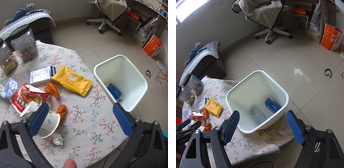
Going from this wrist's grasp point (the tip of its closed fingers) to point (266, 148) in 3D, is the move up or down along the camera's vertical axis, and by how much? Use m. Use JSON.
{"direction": "down", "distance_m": 0.197}

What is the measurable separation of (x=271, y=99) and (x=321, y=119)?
0.39 metres

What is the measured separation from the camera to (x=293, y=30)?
3.613 feet

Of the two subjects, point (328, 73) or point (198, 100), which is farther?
point (328, 73)

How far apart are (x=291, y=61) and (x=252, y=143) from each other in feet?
2.37

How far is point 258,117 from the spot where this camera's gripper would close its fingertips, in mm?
393

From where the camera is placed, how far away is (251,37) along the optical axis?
127.9 centimetres

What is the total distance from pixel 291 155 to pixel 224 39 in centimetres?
161.6

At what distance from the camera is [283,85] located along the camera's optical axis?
598 millimetres

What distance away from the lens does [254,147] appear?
229mm

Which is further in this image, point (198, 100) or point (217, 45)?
point (217, 45)

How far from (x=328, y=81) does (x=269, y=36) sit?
90.3 centimetres

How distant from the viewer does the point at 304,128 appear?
0.06 meters

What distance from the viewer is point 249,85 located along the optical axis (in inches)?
15.97

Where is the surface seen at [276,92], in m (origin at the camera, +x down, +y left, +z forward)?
(0.039, -0.078, 0.378)

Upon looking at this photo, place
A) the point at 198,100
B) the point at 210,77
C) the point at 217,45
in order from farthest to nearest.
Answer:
the point at 217,45 > the point at 210,77 > the point at 198,100

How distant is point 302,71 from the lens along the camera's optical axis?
0.61 metres

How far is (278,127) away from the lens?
442mm

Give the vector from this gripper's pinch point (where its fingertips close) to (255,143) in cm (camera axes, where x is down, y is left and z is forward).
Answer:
(18.7, 2.7, 12.4)

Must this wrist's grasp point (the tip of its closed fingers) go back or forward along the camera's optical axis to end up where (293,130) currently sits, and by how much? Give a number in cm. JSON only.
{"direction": "back", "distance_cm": 4.8}

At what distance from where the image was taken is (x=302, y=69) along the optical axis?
2.048ft

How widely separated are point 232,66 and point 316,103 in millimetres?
948

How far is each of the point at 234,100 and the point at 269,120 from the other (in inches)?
8.73

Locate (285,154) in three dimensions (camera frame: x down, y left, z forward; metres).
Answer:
(0.434, -0.153, 0.330)

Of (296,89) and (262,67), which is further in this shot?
(262,67)

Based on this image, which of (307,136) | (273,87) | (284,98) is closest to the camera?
(307,136)

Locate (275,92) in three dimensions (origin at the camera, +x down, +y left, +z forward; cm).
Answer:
(3.9, -7.6, 37.8)
